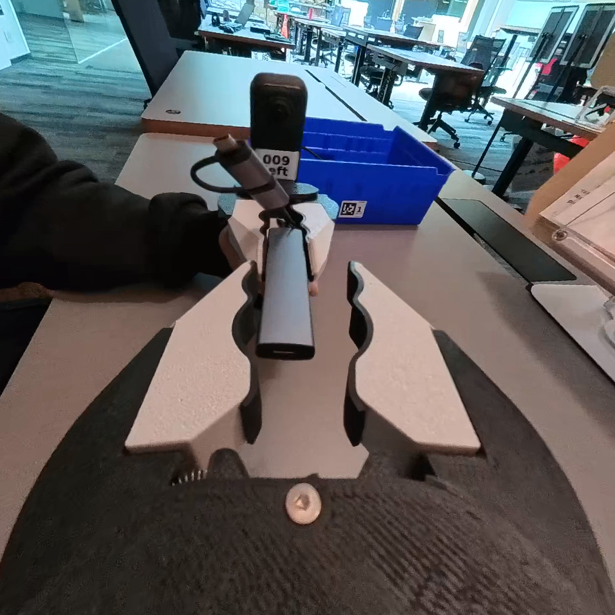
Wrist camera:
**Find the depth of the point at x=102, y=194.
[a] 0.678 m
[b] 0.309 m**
b

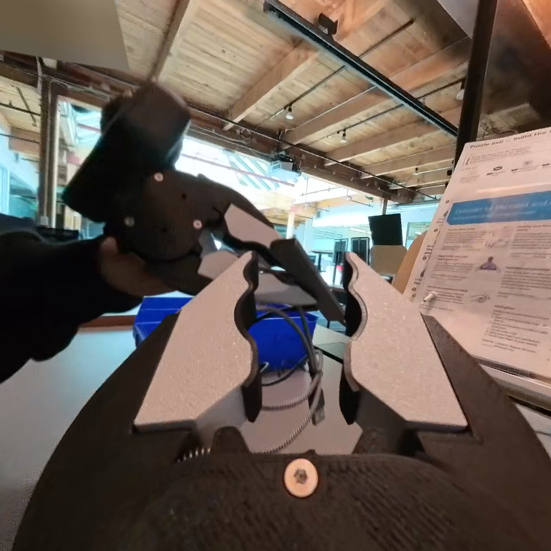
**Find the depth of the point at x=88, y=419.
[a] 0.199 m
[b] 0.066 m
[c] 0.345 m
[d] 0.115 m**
b

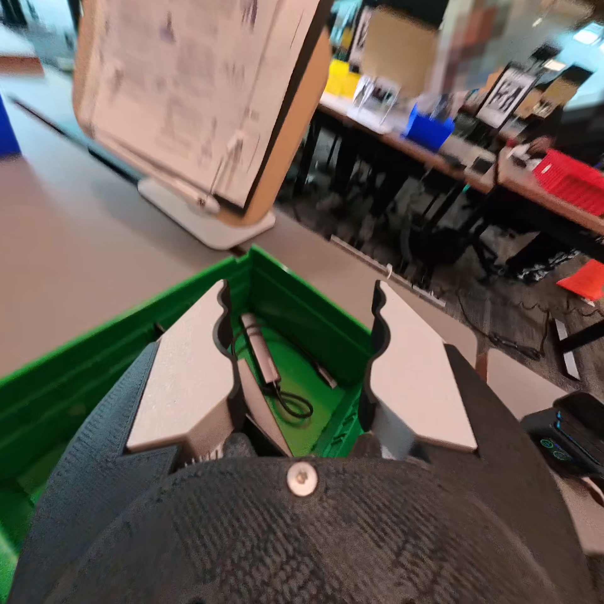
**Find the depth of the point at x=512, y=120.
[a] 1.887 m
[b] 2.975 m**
b

